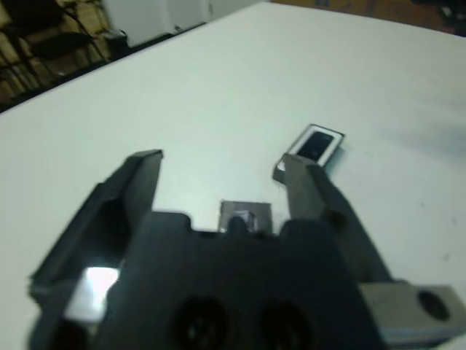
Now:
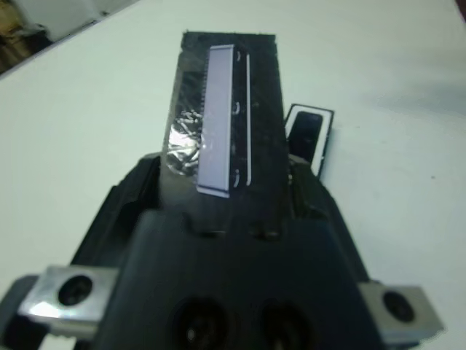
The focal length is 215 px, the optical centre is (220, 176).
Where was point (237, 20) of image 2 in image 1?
[285, 49]
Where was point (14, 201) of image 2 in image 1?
[90, 161]
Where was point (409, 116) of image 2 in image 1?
[420, 151]
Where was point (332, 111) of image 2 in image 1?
[343, 135]
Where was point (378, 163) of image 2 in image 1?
[375, 184]
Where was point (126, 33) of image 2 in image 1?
[191, 51]
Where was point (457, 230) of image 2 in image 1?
[432, 251]
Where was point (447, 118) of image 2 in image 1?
[458, 158]
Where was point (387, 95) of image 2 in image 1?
[405, 130]
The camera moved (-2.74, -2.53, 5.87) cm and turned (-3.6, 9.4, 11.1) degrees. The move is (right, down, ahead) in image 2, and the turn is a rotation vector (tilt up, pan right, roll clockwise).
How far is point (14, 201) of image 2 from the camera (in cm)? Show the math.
In image 1: (90, 161)
Lens distortion: small
Corrected for the turn = (90, 161) rotated by (3.6, -9.4, -11.1) degrees = (34, 177)
Shift in y = 177 - 201 = -24 px
Pixels from centre = 177 - 176 = 1 px
Depth = (focal length * move down - pixels from centre * move ahead) / shift = (215 * (-2.53) - 1 * 5.87) / (-24) = (-543.95 - 5.87) / (-24) = -549.82 / (-24) = 22.9 cm
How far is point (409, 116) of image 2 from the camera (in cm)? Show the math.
In image 1: (420, 151)
Lens distortion: small
Corrected for the turn = (420, 151) rotated by (3.6, -9.4, -11.1) degrees = (356, 110)
Shift in x = 356 - 409 = -53 px
Pixels from centre = 356 - 220 = 136 px
Depth = (focal length * move right - pixels from centre * move ahead) / shift = (215 * (-2.74) - 136 * 5.87) / (-53) = (-589.1 - 798.32) / (-53) = -1387.42 / (-53) = 26.2 cm
